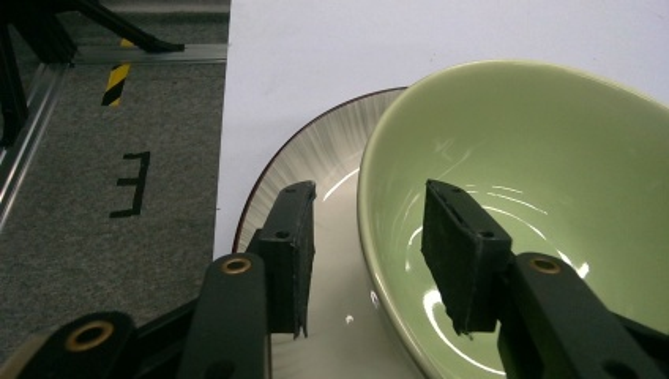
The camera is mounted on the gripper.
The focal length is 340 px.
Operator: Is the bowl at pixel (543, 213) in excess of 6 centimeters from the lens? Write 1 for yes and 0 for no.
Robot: 1
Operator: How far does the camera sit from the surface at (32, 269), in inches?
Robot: 27.0 inches
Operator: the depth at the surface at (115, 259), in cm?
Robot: 70.7 centimeters
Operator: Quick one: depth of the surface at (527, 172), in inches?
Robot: 5.6 inches
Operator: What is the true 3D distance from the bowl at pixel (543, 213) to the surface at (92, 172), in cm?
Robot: 94.7 centimeters
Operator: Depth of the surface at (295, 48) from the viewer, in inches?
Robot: 9.2 inches
